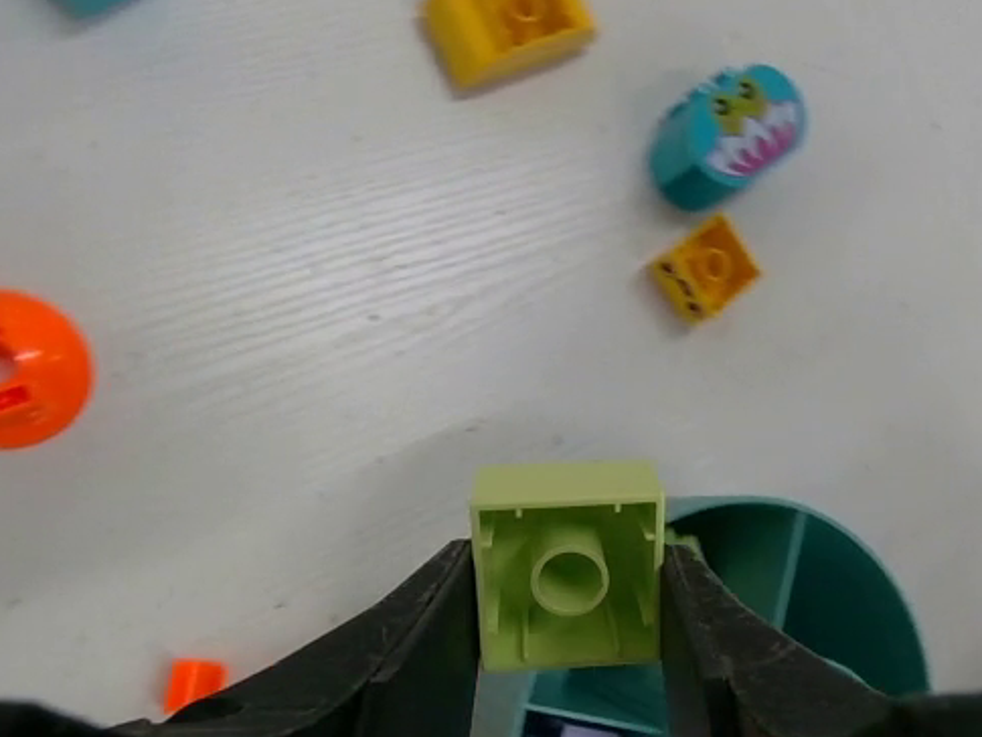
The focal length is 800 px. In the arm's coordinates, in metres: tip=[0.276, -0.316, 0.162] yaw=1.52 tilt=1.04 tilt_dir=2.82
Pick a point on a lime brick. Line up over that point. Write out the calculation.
Lime brick: at (567, 565)
Spot straight below the gripper: (568, 561)
Offset right in the image ~ -0.002 m
Offset up in the image ~ 0.000 m
Image right, in the arm's axes = (cos(yaw), sin(yaw)) = (cos(1.52), sin(1.52)) = (0.051, 0.999)
Image up, in the arm's axes = (-sin(yaw), cos(yaw)) = (-0.999, 0.051)
Move = offset right * image right + offset up * image up = -0.002 * (0.051, 0.999) + 0.000 * (-0.999, 0.051) = (0.000, -0.002) m
New position = tip + move = (0.276, -0.316) + (0.000, -0.002) = (0.276, -0.318) m
Length of the move = sqrt(0.000**2 + (-0.002)**2) = 0.002 m
Lined up before the move (within 0.02 m)? 0.002 < 0.02, so yes
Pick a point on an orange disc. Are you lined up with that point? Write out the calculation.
Orange disc: at (11, 369)
Spot straight below the gripper: (568, 561)
Offset right in the image ~ -0.119 m
Offset up in the image ~ 0.056 m
Image right, in the arm's axes = (cos(yaw), sin(yaw)) = (cos(1.52), sin(1.52)) = (0.051, 0.999)
Image up, in the arm's axes = (-sin(yaw), cos(yaw)) = (-0.999, 0.051)
Move = offset right * image right + offset up * image up = -0.119 * (0.051, 0.999) + 0.056 * (-0.999, 0.051) = (-0.062, -0.116) m
New position = tip + move = (0.276, -0.316) + (-0.062, -0.116) = (0.214, -0.432) m
Length of the move = sqrt((-0.062)**2 + (-0.116)**2) = 0.132 m
Lined up (within 0.02 m)? 0.132 >= 0.02, so no
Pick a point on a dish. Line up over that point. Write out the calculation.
Dish: at (837, 588)
Spot straight below the gripper: (568, 561)
Offset right in the image ~ 0.133 m
Offset up in the image ~ -0.011 m
Image right, in the arm's axes = (cos(yaw), sin(yaw)) = (cos(1.52), sin(1.52)) = (0.051, 0.999)
Image up, in the arm's axes = (-sin(yaw), cos(yaw)) = (-0.999, 0.051)
Move = offset right * image right + offset up * image up = 0.133 * (0.051, 0.999) + (-0.011) * (-0.999, 0.051) = (0.018, 0.132) m
New position = tip + move = (0.276, -0.316) + (0.018, 0.132) = (0.294, -0.184) m
Length of the move = sqrt(0.018**2 + 0.132**2) = 0.133 m
Lined up before the move (within 0.02 m)? 0.133 >= 0.02, so no
